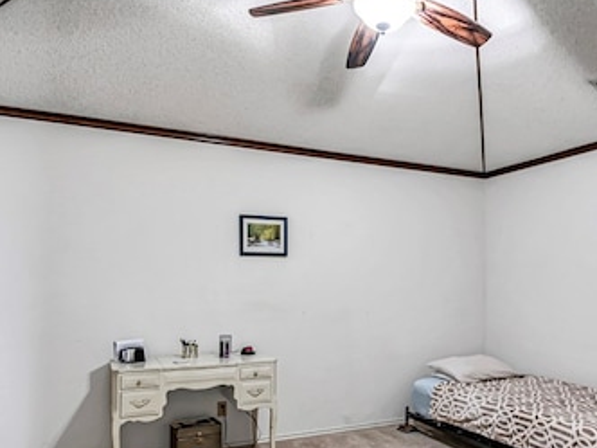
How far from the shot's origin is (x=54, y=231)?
393 centimetres

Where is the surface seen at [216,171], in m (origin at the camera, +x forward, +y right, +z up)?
(4.42, -0.62, 0.39)

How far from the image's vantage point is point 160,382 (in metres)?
3.57

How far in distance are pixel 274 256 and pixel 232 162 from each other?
805 mm

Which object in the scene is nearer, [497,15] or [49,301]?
[497,15]

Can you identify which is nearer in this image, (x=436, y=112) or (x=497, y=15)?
(x=497, y=15)

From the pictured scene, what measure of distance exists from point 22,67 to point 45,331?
167 cm

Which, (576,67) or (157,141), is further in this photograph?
(157,141)

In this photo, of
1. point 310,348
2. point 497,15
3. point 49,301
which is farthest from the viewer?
point 310,348

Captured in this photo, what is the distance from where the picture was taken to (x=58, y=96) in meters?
3.76

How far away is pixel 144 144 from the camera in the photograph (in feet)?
13.9

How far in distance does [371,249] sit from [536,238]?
4.86 feet

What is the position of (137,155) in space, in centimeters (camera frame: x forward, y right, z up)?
(420, -115, 48)

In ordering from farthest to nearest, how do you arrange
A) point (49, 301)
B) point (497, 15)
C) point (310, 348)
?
point (310, 348), point (49, 301), point (497, 15)

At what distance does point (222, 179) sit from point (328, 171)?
3.08 feet

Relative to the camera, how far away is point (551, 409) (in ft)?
10.9

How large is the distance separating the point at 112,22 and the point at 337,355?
297 centimetres

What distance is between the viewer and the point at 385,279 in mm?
4955

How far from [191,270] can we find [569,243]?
10.1 ft

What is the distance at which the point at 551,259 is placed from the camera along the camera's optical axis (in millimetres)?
4630

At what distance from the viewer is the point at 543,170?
478 centimetres

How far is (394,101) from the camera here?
162 inches

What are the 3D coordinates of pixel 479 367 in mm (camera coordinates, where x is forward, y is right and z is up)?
(4505, 1536, -1221)
